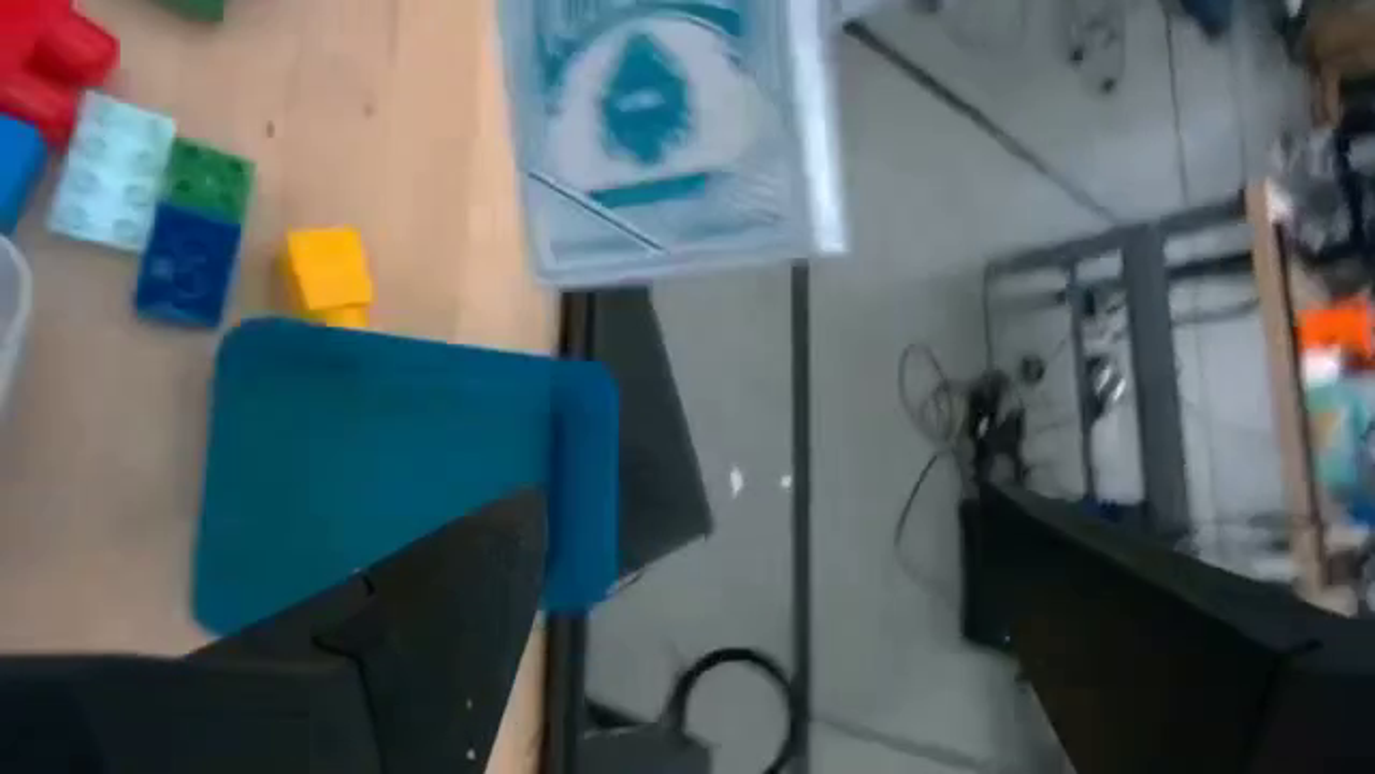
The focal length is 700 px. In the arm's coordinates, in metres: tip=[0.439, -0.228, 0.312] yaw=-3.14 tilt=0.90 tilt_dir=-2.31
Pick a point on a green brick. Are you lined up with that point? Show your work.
Green brick: at (207, 179)
Spot straight below the gripper: (308, 550)
Gap right in the picture ≈ -0.069 m
Gap up in the picture ≈ 0.159 m
Picture right, in the arm's axes = (cos(yaw), sin(yaw)) = (cos(-3.14), sin(-3.14)) = (-1.000, -0.002)
Picture up, in the arm's axes = (-sin(yaw), cos(yaw)) = (0.002, -1.000)
Move = gap right × picture right + gap up × picture up = -0.069 × (-1.000, -0.002) + 0.159 × (0.002, -1.000) = (0.069, -0.159) m
New position = tip + move = (0.439, -0.228) + (0.069, -0.159) = (0.508, -0.387) m
Distance to move = √(0.069² + (-0.159)²) = 0.173 m
Lined up (within 0.02 m)? 0.173 ≥ 0.02, so no
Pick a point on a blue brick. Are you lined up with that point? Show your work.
Blue brick: at (194, 239)
Spot straight below the gripper: (308, 550)
Gap right in the picture ≈ -0.069 m
Gap up in the picture ≈ 0.129 m
Picture right, in the arm's axes = (cos(yaw), sin(yaw)) = (cos(-3.14), sin(-3.14)) = (-1.000, -0.002)
Picture up, in the arm's axes = (-sin(yaw), cos(yaw)) = (0.002, -1.000)
Move = gap right × picture right + gap up × picture up = -0.069 × (-1.000, -0.002) + 0.129 × (0.002, -1.000) = (0.069, -0.129) m
New position = tip + move = (0.439, -0.228) + (0.069, -0.129) = (0.508, -0.357) m
Distance to move = √(0.069² + (-0.129)²) = 0.146 m
Lined up (within 0.02 m)? 0.146 ≥ 0.02, so no
